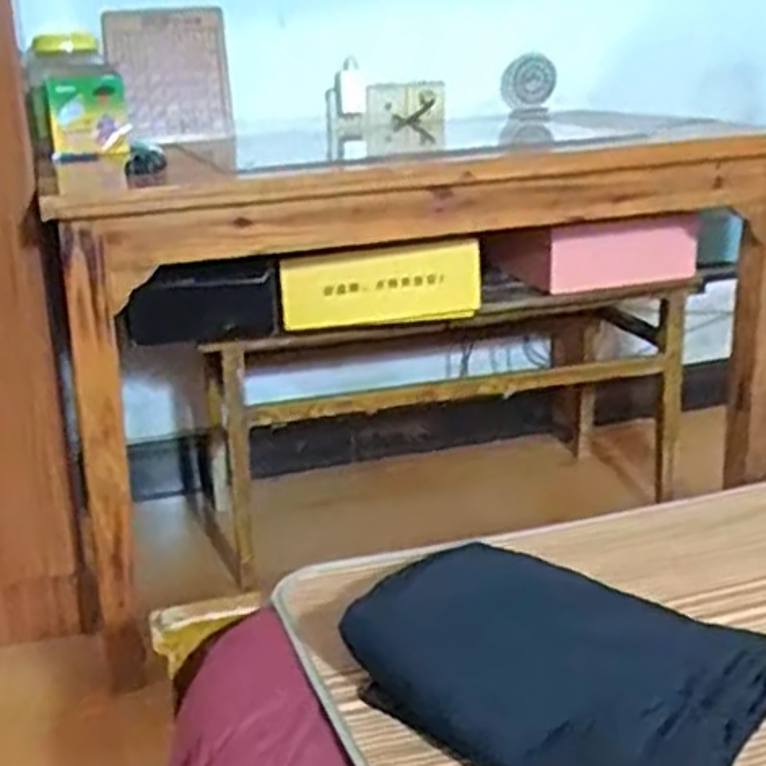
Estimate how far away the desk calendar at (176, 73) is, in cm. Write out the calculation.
Edge pixels: (167, 8), (167, 141)
Physical span ~ 23.7 cm
Apparent span = 141 - 8 = 133 px
Focal length ~ 950 px
Distance = focal length * physical span / apparent span = 950 * 23.7 / 133 = 169.3 cm
